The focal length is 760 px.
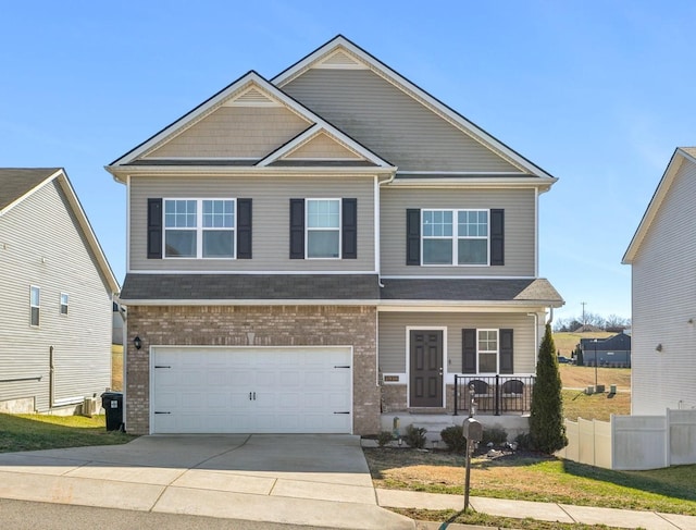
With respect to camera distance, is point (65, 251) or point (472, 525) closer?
point (472, 525)

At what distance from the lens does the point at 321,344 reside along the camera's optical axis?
17.7m

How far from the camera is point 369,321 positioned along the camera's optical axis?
17.7 meters

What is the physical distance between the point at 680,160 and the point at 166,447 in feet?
53.2

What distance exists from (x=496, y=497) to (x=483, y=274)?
8876mm

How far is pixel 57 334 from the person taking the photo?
84.0ft

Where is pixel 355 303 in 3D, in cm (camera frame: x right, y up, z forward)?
(16, -87, 1742)

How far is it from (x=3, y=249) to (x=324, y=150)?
10392 millimetres

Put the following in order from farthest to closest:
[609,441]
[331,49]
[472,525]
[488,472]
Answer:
[331,49] → [609,441] → [488,472] → [472,525]

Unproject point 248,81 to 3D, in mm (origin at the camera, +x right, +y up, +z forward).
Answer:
(-2399, 4431, 18297)

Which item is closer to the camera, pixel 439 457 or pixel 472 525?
pixel 472 525

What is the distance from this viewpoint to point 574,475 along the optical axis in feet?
47.8

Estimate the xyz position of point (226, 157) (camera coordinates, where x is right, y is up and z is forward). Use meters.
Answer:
(-2.92, 2.59, 18.25)

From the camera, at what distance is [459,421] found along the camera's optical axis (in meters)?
17.8

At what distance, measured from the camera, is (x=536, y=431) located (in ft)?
56.8

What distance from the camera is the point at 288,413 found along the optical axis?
700 inches

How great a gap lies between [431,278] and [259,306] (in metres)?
4.69

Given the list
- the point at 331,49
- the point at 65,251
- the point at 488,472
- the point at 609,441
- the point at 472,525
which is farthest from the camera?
the point at 65,251

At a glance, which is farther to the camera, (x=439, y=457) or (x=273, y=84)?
(x=273, y=84)

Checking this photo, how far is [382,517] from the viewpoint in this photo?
10023 millimetres

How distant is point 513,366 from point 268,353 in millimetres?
6448

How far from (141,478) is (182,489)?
97 cm

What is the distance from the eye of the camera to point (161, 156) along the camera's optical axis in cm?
1820
